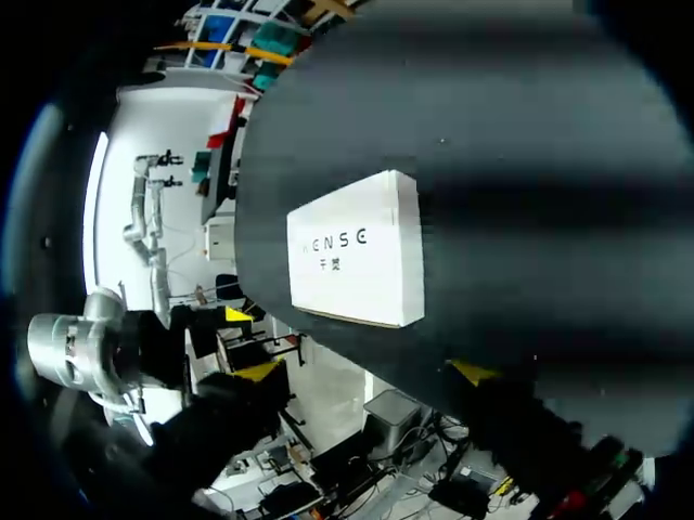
Question: How far into the scene is pixel [504, 334], counting from the camera?
a) 16.8 centimeters b) 10.0 centimeters
Answer: a

Question: Work out how far pixel [426, 275] is from the camera's viewpoint.
a) 10.2 centimeters b) 22.2 centimeters
Answer: b

Question: For this image, is pixel [524, 298] less than 24 centimeters away from the camera?
a) Yes b) No
Answer: a

Question: Please report how much more distance separates the camera from pixel [188, 345] than from pixel [485, 131].
a) 486.2 centimeters b) 326.4 centimeters c) 724.2 centimeters d) 219.1 centimeters
Answer: d

